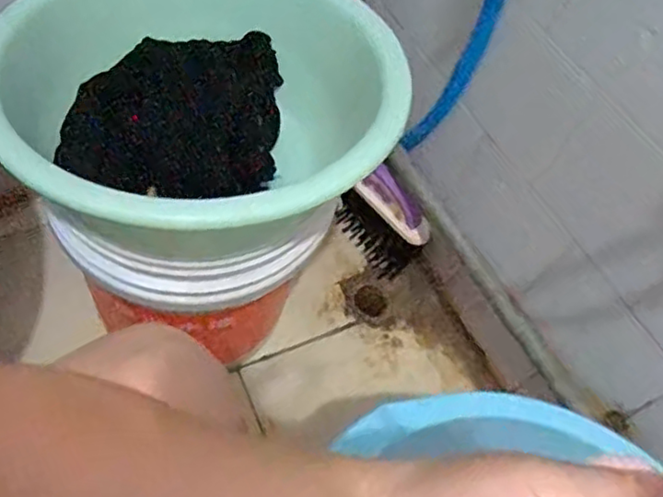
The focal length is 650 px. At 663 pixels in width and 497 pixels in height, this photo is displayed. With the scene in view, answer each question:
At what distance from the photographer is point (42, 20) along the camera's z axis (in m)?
0.544

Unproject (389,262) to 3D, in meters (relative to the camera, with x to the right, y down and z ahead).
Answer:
(0.077, 0.017, 0.985)

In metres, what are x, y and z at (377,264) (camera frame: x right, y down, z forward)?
(0.060, 0.020, 0.986)

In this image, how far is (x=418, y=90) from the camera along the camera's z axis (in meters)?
0.832

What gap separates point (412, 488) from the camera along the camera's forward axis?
0.907ft

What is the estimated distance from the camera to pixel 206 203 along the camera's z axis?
42.9 cm

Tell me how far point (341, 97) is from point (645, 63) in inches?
9.77

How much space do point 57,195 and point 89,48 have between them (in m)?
0.236

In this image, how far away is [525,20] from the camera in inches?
26.38

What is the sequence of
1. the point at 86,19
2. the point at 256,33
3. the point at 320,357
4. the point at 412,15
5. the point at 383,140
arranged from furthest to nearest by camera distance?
the point at 320,357, the point at 412,15, the point at 256,33, the point at 86,19, the point at 383,140

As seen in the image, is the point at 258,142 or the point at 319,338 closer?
the point at 258,142

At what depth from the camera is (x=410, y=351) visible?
3.124ft

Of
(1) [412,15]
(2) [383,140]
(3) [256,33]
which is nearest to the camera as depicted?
(2) [383,140]

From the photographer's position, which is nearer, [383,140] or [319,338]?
[383,140]

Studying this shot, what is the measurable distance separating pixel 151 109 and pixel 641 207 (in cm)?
45.7

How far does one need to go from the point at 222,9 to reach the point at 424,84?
29.4 cm

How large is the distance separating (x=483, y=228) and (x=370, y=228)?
0.207 m

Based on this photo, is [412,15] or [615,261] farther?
[412,15]

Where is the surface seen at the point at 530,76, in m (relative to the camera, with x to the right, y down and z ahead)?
(0.202, -0.181, 0.698)

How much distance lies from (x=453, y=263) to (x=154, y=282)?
517 millimetres

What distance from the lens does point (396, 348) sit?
0.953m

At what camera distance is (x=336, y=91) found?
596 millimetres

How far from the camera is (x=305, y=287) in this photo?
96.5 centimetres
